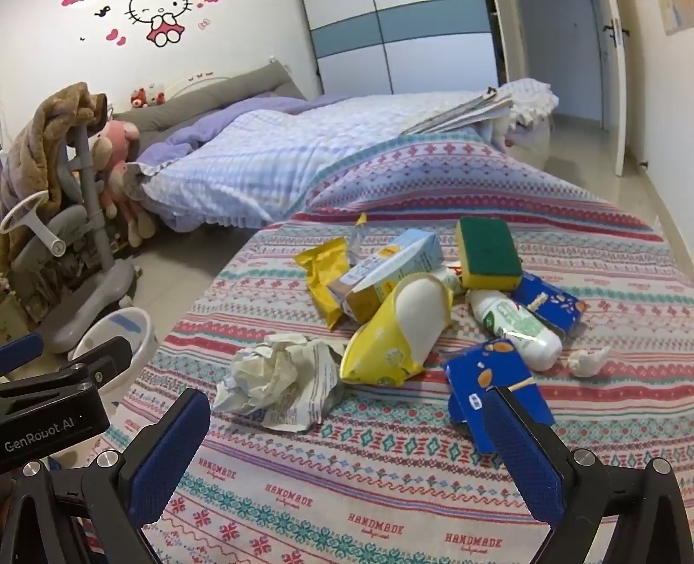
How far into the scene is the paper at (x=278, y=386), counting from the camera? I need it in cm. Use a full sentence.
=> Looking through the camera, the paper at (x=278, y=386) is about 26.8 cm away.
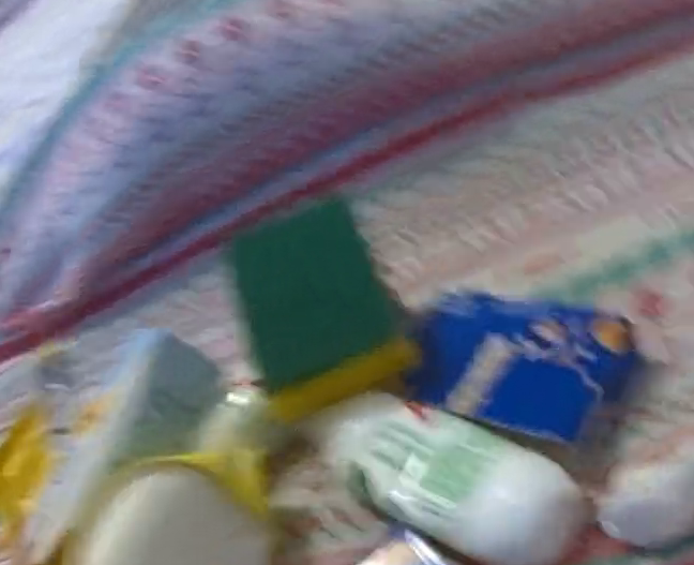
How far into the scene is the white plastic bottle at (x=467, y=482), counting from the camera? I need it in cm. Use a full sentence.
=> Looking through the camera, the white plastic bottle at (x=467, y=482) is about 25.9 cm away.
